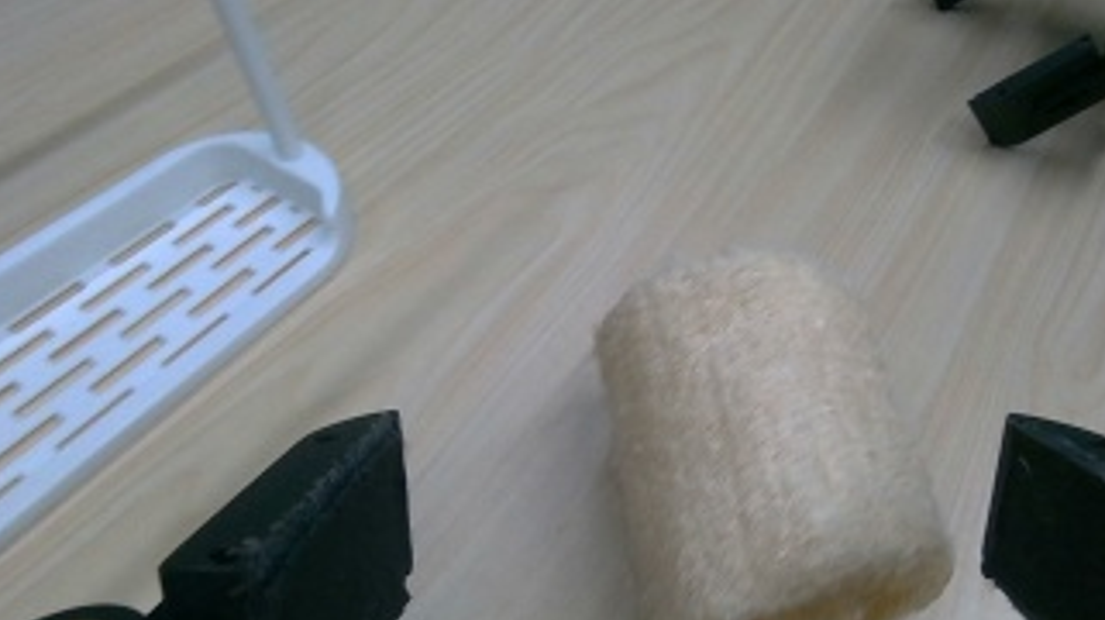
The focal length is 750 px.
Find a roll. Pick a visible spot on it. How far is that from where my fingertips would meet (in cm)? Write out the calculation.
Where the fingertips would meet: pixel (697, 456), depth ≈ 11.4 cm
Roll: pixel (762, 459), depth ≈ 13.1 cm
Forward = object depth - fingertip depth = 13.1 - 11.4 = 1.7 cm
Right of the fingertips ≈ 1.3 cm
Down from the fingertips ≈ 0.2 cm
Total distance = √(forward² + right² + down²) = √(1.7² + 1.3² + 0.2²) = 2.1 cm
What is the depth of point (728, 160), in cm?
26.6
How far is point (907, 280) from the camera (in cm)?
23.7
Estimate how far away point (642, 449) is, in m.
0.147
